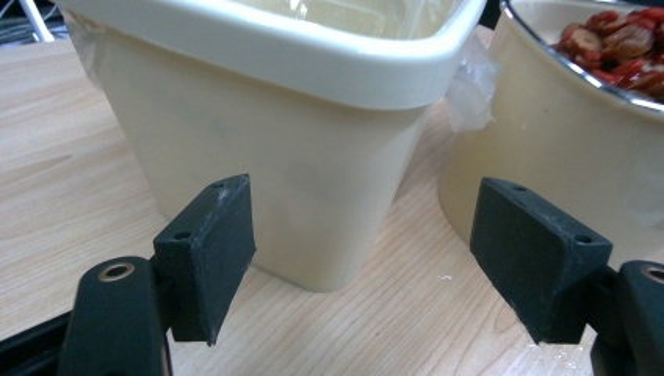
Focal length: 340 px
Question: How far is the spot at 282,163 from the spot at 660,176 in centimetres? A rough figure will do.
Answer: 15

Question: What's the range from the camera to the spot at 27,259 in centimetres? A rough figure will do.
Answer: 19

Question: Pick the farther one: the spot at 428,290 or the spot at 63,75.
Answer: spot at 63,75

